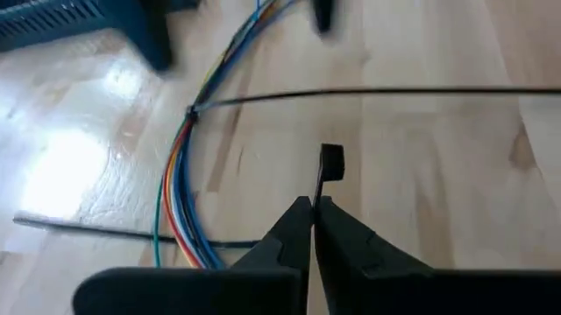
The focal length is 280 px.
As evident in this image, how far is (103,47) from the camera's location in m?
0.337

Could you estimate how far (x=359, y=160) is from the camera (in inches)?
6.82

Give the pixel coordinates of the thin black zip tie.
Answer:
(330, 166)

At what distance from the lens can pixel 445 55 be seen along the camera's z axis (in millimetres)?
195

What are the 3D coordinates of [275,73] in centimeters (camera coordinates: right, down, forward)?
(-0.6, -7.0, 23.2)

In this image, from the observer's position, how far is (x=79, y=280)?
184 millimetres

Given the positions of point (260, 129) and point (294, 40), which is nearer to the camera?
point (260, 129)

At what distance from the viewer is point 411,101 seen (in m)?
0.184

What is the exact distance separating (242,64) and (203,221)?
0.469 ft

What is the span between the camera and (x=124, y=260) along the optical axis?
0.597 ft

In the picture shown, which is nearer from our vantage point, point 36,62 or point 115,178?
point 115,178

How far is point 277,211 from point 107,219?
0.128 m

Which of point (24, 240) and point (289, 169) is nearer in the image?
point (289, 169)

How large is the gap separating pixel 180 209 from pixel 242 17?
0.683 ft

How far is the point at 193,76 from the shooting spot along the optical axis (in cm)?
26.1

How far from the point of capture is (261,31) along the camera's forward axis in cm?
26.7

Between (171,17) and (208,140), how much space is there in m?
0.204

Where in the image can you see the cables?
(180, 187)

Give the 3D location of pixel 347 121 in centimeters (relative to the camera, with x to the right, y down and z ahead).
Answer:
(4.4, -2.6, 19.0)
